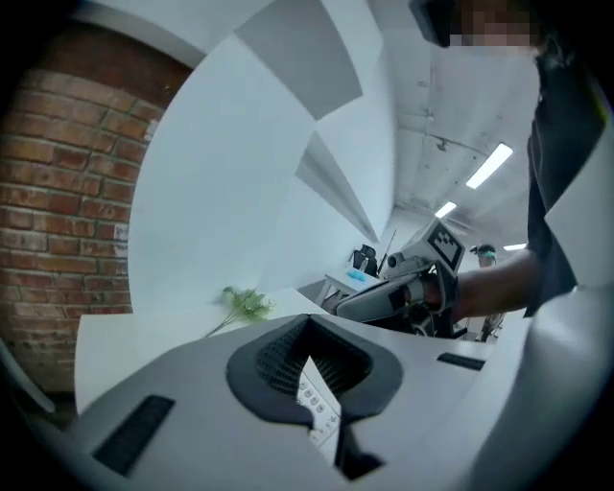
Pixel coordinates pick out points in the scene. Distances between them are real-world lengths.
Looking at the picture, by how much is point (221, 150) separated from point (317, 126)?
1.273 feet

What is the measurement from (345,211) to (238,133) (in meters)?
1.197

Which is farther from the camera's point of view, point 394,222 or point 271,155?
point 394,222

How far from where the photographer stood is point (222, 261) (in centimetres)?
37.4

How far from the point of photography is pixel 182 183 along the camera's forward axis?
0.230 m

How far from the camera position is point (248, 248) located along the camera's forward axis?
43.4 centimetres

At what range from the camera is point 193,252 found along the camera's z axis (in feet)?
0.985

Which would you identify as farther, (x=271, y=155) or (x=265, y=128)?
(x=271, y=155)

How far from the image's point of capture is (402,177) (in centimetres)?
247.7

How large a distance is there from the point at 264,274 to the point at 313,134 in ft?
2.421

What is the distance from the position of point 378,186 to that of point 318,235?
93.9 centimetres

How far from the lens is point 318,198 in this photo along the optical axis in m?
0.926

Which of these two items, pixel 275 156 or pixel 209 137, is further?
pixel 275 156

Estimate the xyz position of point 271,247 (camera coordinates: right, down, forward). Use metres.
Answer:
(-0.188, 0.017, 0.770)

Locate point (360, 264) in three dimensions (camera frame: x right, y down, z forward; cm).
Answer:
(78.0, 28.3, 202.9)

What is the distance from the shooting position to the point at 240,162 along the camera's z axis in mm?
307

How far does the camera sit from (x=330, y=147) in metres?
0.576

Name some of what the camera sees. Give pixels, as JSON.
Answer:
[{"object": "brick wall", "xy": [48, 192]}]
